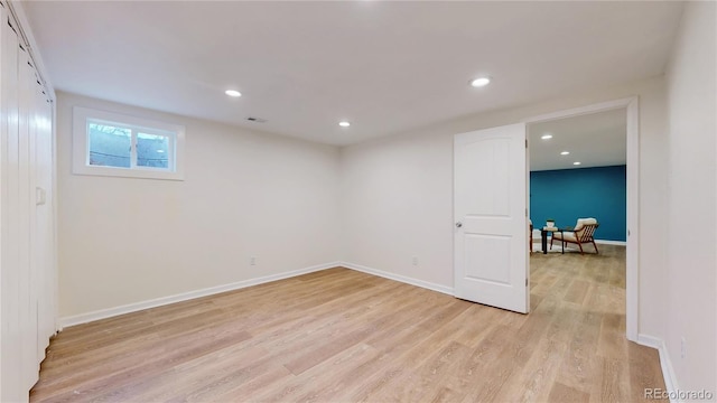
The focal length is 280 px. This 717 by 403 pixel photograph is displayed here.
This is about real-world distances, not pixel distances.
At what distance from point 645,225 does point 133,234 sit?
4960mm

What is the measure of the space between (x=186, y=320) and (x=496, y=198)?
357 centimetres

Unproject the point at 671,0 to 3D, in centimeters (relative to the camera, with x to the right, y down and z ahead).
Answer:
(164, -105, 146)

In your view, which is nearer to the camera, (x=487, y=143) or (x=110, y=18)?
(x=110, y=18)

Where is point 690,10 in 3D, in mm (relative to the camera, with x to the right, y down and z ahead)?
(1677, -964, 1403)

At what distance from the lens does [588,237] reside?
6.55 m

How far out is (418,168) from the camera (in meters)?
4.03

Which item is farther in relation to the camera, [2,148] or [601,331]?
[601,331]

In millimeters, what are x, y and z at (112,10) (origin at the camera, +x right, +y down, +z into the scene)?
(-1371, -1065, 1550)

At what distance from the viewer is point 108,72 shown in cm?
227

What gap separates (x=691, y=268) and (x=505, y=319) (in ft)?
5.53

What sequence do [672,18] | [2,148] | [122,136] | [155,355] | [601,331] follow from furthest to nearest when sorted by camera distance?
1. [122,136]
2. [601,331]
3. [155,355]
4. [672,18]
5. [2,148]

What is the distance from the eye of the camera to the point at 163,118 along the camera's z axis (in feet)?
10.7

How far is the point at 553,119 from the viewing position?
2.88 metres

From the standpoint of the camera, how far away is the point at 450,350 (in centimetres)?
225

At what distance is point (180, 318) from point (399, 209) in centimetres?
304

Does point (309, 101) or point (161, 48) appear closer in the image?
point (161, 48)

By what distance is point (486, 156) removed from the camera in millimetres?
3258

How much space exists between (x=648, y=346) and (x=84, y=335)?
15.9ft

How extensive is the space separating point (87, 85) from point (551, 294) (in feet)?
18.2

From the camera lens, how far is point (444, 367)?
203 centimetres

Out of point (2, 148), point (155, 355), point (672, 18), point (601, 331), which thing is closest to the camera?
point (2, 148)

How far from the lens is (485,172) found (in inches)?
129
